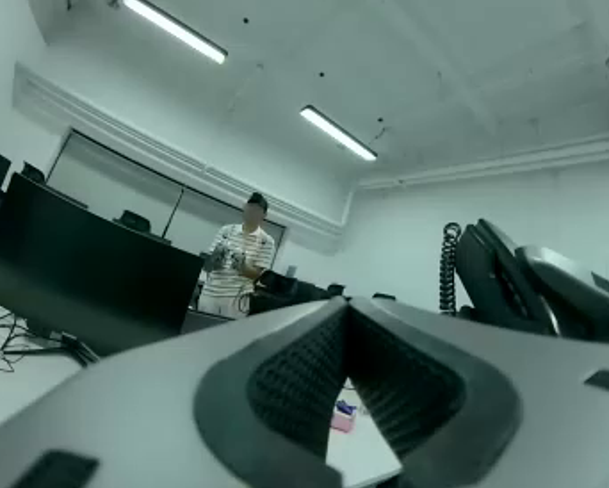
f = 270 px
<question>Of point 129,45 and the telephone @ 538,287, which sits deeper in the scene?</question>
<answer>point 129,45</answer>
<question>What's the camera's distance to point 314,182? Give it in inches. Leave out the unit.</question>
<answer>176.7</answer>
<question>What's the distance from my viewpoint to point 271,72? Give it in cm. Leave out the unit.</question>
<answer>295.2</answer>
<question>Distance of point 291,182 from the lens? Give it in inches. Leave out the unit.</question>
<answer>168.4</answer>
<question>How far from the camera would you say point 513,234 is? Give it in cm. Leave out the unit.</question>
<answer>258.7</answer>
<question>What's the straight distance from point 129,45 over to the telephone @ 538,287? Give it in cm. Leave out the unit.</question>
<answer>465.2</answer>
